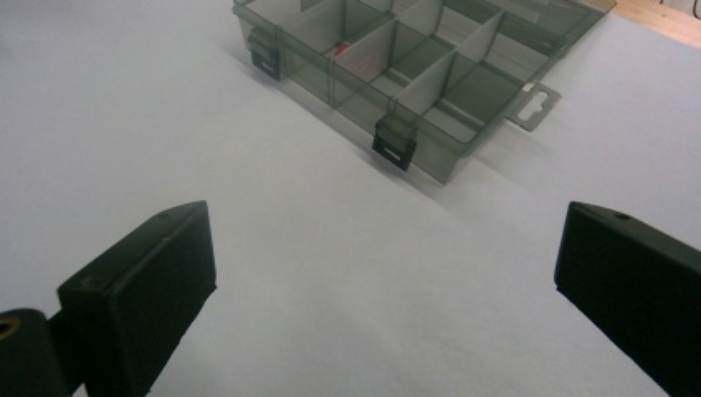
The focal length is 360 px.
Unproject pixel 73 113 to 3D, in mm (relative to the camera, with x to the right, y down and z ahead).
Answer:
(-189, -58, 244)

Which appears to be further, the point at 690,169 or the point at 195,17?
the point at 195,17

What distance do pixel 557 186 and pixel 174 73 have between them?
0.920 ft

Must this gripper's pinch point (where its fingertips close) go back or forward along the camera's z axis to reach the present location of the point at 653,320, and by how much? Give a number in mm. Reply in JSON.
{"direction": "back", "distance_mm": 43}

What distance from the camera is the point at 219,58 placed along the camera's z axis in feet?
0.916

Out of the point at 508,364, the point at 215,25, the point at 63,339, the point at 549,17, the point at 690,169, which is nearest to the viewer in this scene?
the point at 63,339

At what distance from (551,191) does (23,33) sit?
40.9cm

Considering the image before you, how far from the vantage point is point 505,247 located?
0.665ft

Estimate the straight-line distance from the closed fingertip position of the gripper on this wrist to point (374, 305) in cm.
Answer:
8.5

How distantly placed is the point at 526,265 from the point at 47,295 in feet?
0.823

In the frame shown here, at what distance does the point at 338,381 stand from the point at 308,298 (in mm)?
41

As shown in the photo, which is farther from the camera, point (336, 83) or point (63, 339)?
point (336, 83)

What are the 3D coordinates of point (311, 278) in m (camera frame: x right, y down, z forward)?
(-0.020, 0.042, 0.189)

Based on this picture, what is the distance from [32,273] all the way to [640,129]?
38.9cm

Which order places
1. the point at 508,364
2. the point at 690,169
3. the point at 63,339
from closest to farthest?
the point at 63,339 < the point at 508,364 < the point at 690,169

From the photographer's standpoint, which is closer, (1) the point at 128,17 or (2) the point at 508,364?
(2) the point at 508,364

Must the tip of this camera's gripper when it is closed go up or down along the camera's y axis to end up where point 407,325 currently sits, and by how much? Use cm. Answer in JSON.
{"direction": "down", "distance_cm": 5.6}

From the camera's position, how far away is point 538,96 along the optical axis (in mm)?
218

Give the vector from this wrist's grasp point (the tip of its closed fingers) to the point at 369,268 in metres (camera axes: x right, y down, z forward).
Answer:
(0.002, 0.031, 0.081)

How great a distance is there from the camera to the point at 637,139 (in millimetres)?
250

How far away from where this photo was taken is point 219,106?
0.252m

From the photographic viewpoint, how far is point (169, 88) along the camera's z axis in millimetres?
260

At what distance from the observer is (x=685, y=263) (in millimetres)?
64

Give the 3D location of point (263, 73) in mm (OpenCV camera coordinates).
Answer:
(-65, -94, 272)

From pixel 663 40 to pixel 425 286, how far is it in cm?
32.3

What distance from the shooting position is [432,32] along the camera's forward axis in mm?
295

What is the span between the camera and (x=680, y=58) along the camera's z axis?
0.985ft
